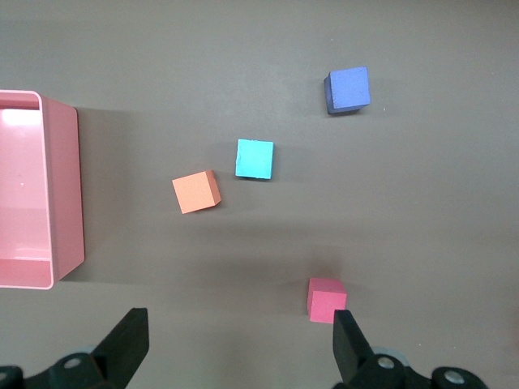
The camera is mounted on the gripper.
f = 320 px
For a person facing the camera, which one is on their left, the orange block near (197, 190) or the blue block near (346, 85)?
the blue block
Sliding a ruler held flat across the picture from its top edge downward, which of the blue block near (346, 85) or the orange block near (197, 190) does the ruler reach first?
the blue block
Which direction, left or right, should a viewer glance to move from the orange block near (197, 190) over to the blue block near (346, 85) in this picture?
right
If this image loads line by line from the bottom up, which of the blue block near (346, 85) or the orange block near (197, 190) appears on screen first?
the orange block
